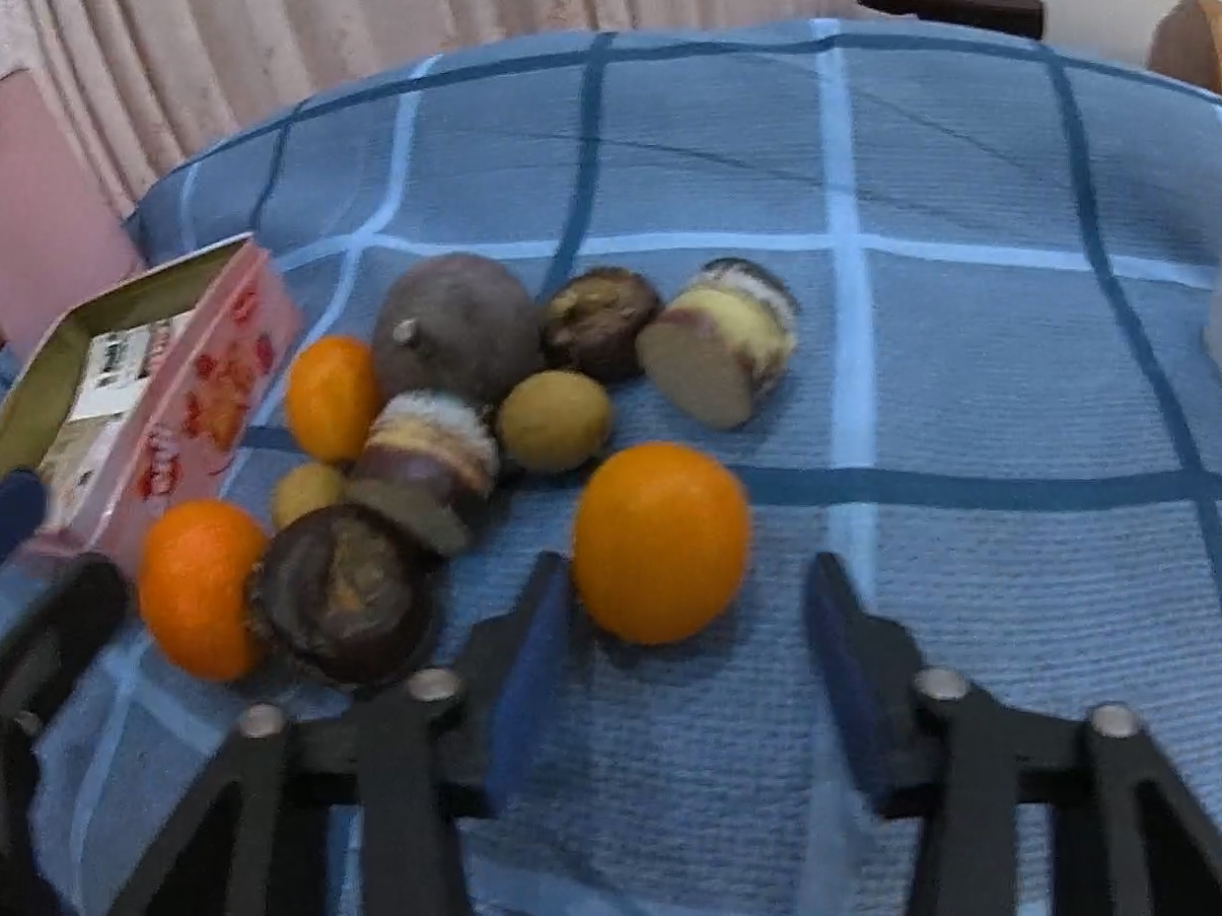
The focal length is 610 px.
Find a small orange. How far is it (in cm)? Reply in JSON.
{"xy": [663, 524], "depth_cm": 10.8}
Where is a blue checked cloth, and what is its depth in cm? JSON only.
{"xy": [1002, 421], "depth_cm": 15.0}
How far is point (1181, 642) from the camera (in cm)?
10.0
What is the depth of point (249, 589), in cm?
10.8
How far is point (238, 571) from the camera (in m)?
0.112
